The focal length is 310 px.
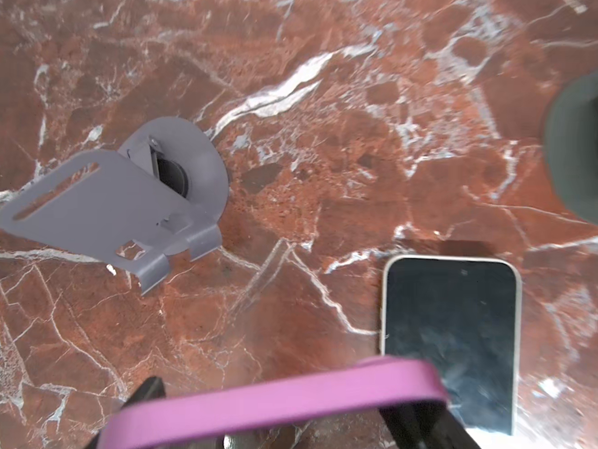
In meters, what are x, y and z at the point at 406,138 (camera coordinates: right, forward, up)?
(0.065, 0.189, 0.049)

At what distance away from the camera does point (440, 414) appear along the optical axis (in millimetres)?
76

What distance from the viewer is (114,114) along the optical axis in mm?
210

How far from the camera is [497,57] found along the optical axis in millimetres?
184

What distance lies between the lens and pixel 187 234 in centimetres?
17.5

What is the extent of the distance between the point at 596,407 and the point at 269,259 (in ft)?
0.65

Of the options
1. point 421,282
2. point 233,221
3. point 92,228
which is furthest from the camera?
point 233,221

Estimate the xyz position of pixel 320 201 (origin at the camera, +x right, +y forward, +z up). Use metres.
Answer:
(0.013, 0.195, 0.013)

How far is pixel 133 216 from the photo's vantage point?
0.471 ft

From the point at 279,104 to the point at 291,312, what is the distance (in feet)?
0.41

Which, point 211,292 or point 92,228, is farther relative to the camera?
point 211,292

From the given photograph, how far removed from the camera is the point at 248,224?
0.20m

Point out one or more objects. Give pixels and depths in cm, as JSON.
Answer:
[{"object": "grey stand", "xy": [114, 203], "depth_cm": 13.2}]

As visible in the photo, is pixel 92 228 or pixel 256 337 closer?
pixel 92 228

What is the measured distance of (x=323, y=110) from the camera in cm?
19.5

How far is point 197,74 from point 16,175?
155mm

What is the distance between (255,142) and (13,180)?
0.19 meters

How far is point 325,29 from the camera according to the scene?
19.5 centimetres
